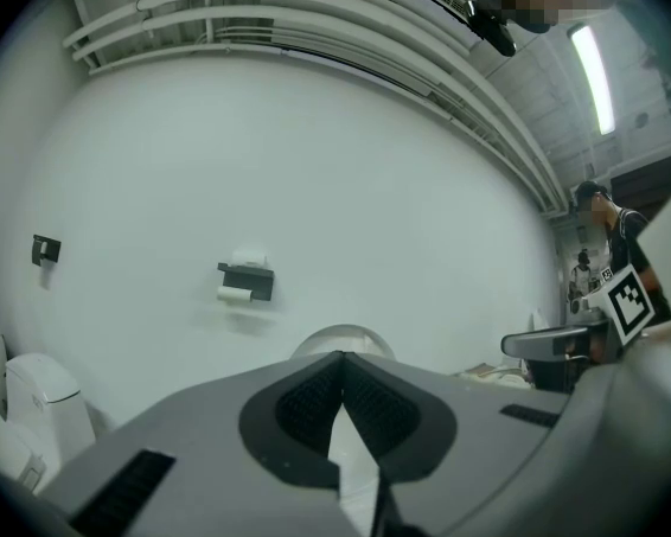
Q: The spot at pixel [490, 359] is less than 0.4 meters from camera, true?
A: Nope
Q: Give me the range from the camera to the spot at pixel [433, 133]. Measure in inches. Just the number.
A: 41.2
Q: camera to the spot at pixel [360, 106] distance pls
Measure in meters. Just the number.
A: 0.863
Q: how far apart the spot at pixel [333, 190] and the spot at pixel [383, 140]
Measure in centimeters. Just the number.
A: 49.5
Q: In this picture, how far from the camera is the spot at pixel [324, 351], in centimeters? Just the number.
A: 43.6
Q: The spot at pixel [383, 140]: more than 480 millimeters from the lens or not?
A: Yep
